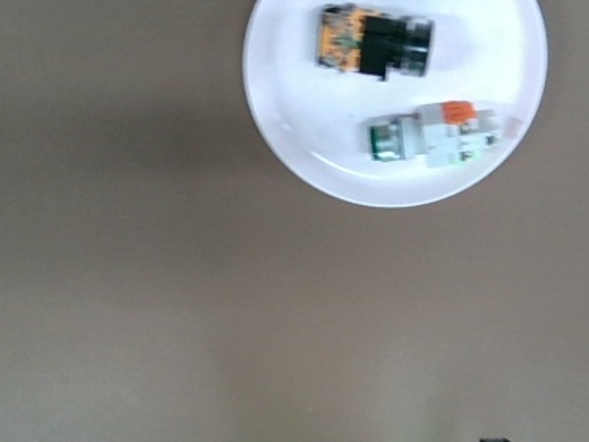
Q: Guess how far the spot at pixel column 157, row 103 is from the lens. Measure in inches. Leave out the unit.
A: 16.7
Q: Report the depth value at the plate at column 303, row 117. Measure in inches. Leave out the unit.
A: 16.3
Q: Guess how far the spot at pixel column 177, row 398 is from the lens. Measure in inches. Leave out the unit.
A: 22.5
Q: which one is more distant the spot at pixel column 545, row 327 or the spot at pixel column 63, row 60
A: spot at pixel column 545, row 327
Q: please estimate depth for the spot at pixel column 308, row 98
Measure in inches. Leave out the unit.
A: 16.0
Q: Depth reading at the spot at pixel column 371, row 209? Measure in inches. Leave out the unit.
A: 17.6
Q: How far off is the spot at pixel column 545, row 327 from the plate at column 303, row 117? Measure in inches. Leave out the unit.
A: 10.3
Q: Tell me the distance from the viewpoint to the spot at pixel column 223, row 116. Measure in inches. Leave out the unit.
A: 16.6
